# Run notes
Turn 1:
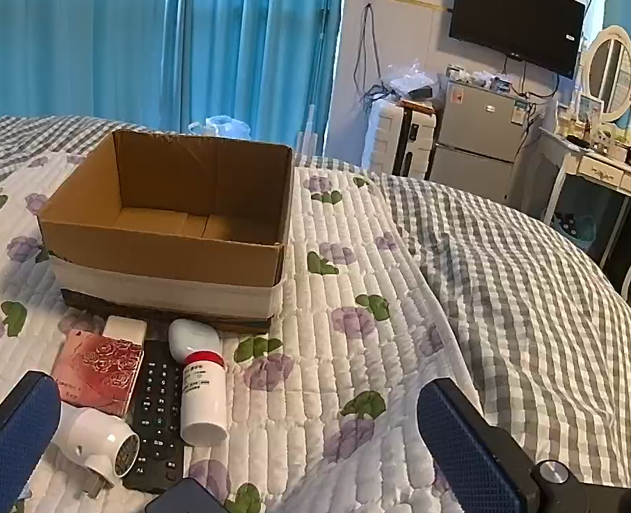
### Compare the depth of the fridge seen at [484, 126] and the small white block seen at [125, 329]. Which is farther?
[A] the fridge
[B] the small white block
A

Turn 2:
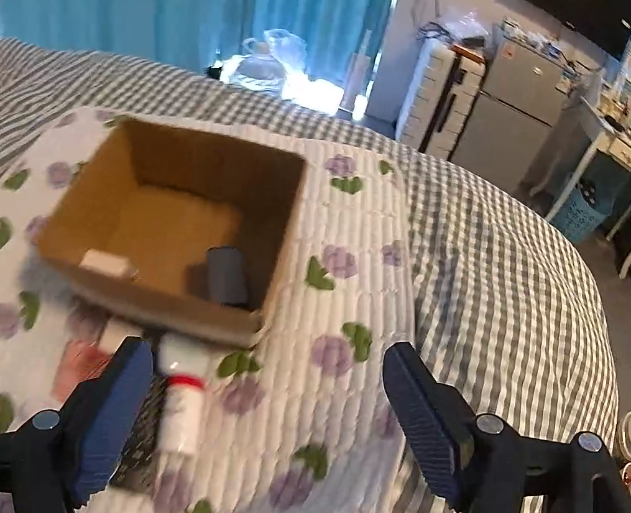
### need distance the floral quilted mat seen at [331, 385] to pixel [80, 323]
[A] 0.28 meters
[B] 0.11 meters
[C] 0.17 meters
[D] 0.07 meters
A

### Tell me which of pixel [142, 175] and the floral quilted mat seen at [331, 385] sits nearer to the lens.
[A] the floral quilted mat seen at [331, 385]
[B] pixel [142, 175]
A

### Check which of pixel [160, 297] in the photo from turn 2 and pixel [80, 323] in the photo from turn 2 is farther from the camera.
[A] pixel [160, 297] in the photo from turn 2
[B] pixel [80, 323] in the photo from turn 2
B

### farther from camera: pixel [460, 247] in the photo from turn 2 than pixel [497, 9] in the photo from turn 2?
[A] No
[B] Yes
A

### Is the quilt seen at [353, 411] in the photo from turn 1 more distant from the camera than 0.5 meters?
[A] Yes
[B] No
B

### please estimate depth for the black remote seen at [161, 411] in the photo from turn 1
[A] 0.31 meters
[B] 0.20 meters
A

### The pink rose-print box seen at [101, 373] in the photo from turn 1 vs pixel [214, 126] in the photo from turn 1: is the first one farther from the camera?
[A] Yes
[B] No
B

